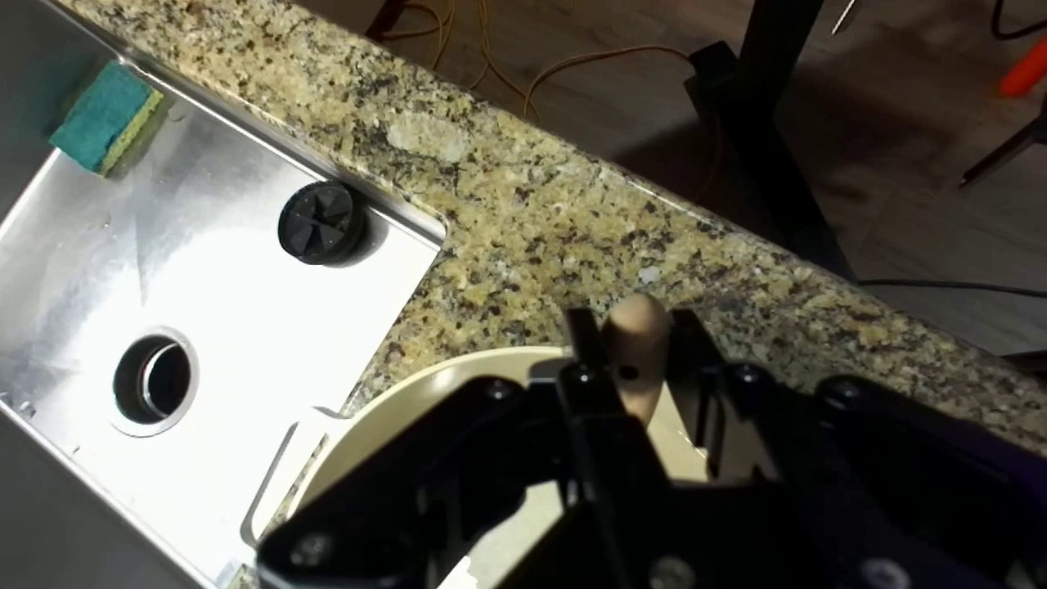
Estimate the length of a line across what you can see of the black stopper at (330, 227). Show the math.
Real size ≈ 8.5 cm
Opposite edges: (287, 203), (359, 243)
Apparent size = √((359 − 287)² + (243 − 203)²) = 82 px
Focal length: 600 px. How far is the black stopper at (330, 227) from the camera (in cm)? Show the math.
Depth = focal length × real size / apparent size = 600 × 8.5 / 82 = 62.2 cm
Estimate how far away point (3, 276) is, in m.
0.659
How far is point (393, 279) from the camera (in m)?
0.587
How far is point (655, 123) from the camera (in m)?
1.303
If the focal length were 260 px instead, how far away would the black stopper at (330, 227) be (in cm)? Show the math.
Depth = focal length × real size / apparent size = 260 × 8.5 / 82 = 27.0 cm
